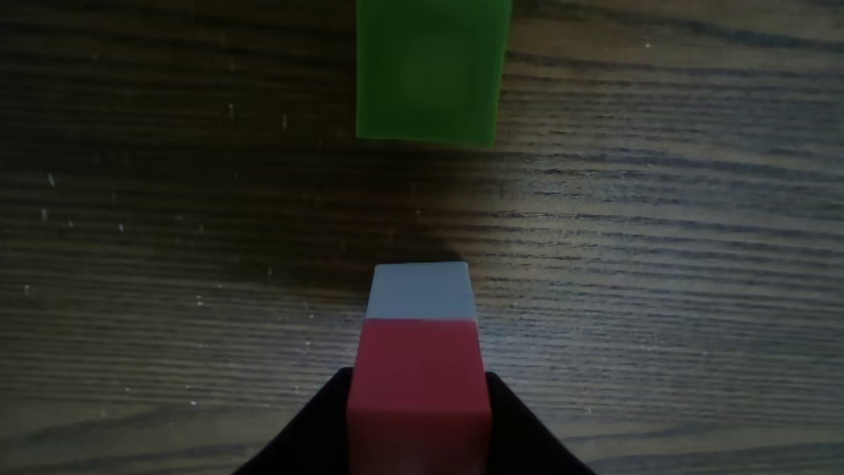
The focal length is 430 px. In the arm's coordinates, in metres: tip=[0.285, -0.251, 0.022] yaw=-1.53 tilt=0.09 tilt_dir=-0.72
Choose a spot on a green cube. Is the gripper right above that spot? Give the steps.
Green cube: pixel (429, 66)
Spot straight below the gripper: (413, 396)
Error right in the picture: about 0.004 m
Error up in the picture: about 0.069 m
Picture right, in the arm's axes = (cos(yaw), sin(yaw)) = (cos(-1.53), sin(-1.53)) = (0.041, -0.999)
Picture up, in the arm's axes = (-sin(yaw), cos(yaw)) = (0.999, 0.041)
Move = error right * picture right + error up * picture up = 0.004 * (0.041, -0.999) + 0.069 * (0.999, 0.041) = (0.069, -0.001) m
Target = tip + move = (0.285, -0.251) + (0.069, -0.001) = (0.354, -0.252) m
Length of the move = sqrt(0.069^2 + (-0.001)^2) = 0.069 m
Lined up (within 0.02 m)? 0.069 >= 0.02, so no
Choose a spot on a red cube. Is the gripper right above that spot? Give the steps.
Red cube: pixel (418, 376)
Spot straight below the gripper: (413, 396)
Error right in the picture: about 0.001 m
Error up in the picture: about 0.014 m
Picture right, in the arm's axes = (cos(yaw), sin(yaw)) = (cos(-1.53), sin(-1.53)) = (0.041, -0.999)
Picture up, in the arm's axes = (-sin(yaw), cos(yaw)) = (0.999, 0.041)
Move = error right * picture right + error up * picture up = 0.001 * (0.041, -0.999) + 0.014 * (0.999, 0.041) = (0.014, 0.000) m
Target = tip + move = (0.285, -0.251) + (0.014, 0.000) = (0.299, -0.251) m
Length of the move = sqrt(0.014^2 + 0.000^2) = 0.014 m
Lined up (within 0.02 m)? 0.014 < 0.02, so yes
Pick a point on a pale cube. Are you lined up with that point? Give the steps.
Pale cube: pixel (420, 290)
Spot straight below the gripper: (413, 396)
Error right in the picture: about 0.002 m
Error up in the picture: about 0.016 m
Picture right, in the arm's axes = (cos(yaw), sin(yaw)) = (cos(-1.53), sin(-1.53)) = (0.041, -0.999)
Picture up, in the arm's axes = (-sin(yaw), cos(yaw)) = (0.999, 0.041)
Move = error right * picture right + error up * picture up = 0.002 * (0.041, -0.999) + 0.016 * (0.999, 0.041) = (0.016, -0.001) m
Target = tip + move = (0.285, -0.251) + (0.016, -0.001) = (0.301, -0.252) m
Length of the move = sqrt(0.016^2 + (-0.001)^2) = 0.016 m
Lined up (within 0.02 m)? 0.016 < 0.02, so yes
